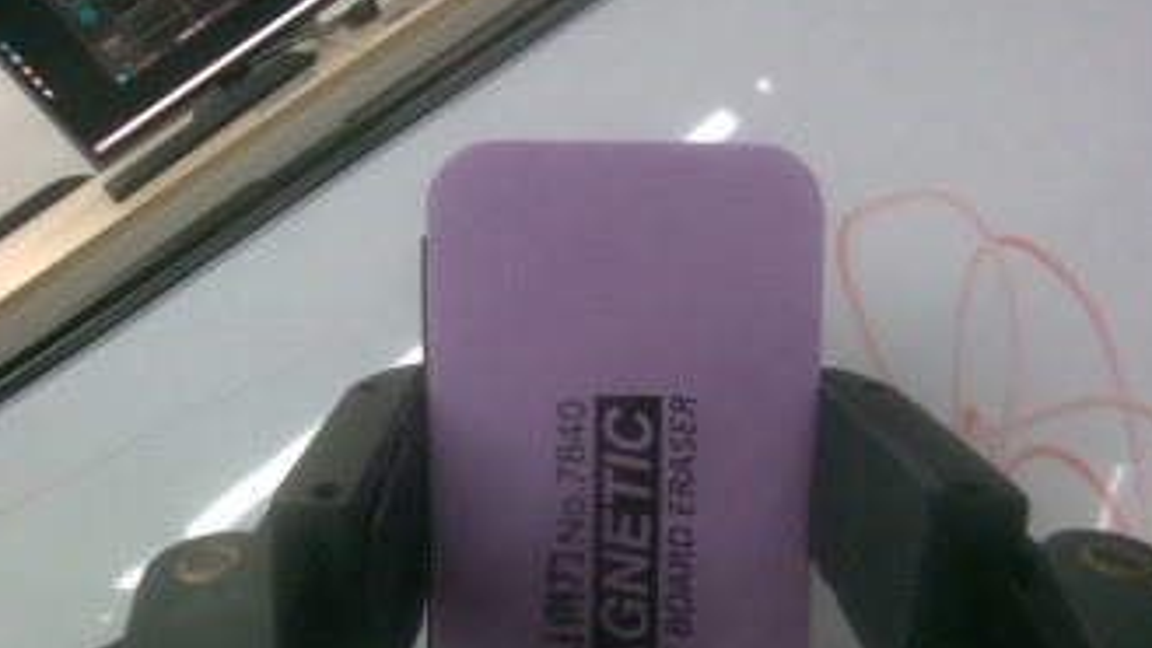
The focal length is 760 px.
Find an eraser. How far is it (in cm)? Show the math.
Pixel: (621, 278)
Edges: (432, 469), (810, 469)
Size in the image = 810 − 432 = 378 px
True size ≈ 4.5 cm
Depth = focal length × true size / size in the image = 760 × 4.5 / 378 = 9.0 cm
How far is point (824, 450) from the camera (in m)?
0.09
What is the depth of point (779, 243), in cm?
8.9
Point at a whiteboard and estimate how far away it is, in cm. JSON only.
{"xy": [1122, 362], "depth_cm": 13.8}
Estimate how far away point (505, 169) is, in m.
0.09
